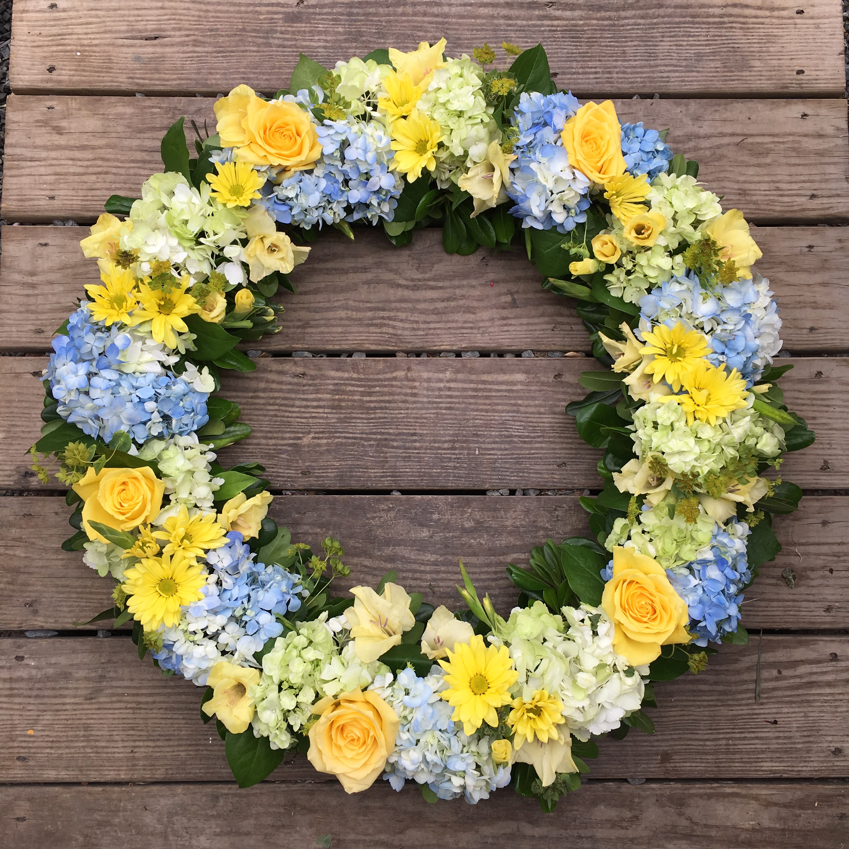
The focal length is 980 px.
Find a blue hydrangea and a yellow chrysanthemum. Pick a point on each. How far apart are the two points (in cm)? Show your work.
Blue hydrangea: at (116, 386), depth ≈ 94.2 cm
Yellow chrysanthemum: at (478, 682), depth ≈ 89.6 cm
Offset in the image plane ≈ 44.2 cm
Depth offset = 94.2 − 89.6 = 4.6 cm
Total distance = √(offset in the image plane² + depth offset²) = √(44.2² + 4.6²) = 44.4 cm
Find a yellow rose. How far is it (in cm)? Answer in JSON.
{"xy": [643, 608], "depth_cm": 90.0}
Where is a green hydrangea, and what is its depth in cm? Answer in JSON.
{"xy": [303, 679], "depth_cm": 92.3}
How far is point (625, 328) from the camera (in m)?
0.98
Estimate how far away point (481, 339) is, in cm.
106.3
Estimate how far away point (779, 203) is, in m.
1.09
